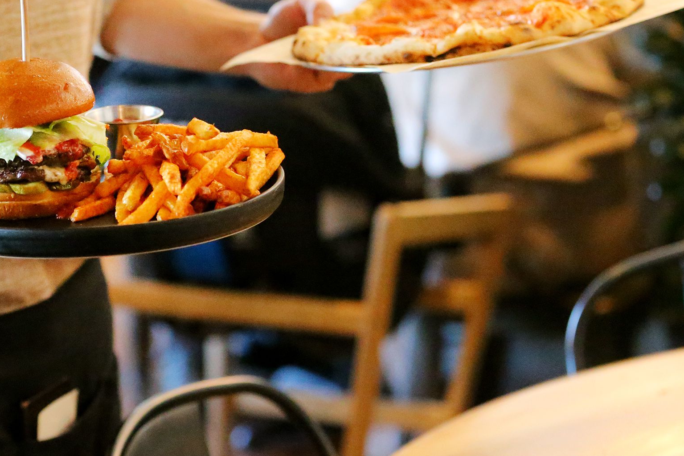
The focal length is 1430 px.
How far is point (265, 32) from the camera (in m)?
1.421
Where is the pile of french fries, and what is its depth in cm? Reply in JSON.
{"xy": [181, 172], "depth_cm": 102.9}
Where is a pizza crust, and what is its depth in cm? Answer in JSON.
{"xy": [469, 33], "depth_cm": 129.6}
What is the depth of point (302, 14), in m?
1.407
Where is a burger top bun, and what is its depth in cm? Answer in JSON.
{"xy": [21, 94], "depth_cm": 101.8}
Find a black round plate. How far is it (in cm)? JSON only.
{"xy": [77, 236], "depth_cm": 96.3}
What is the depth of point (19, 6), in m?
1.214
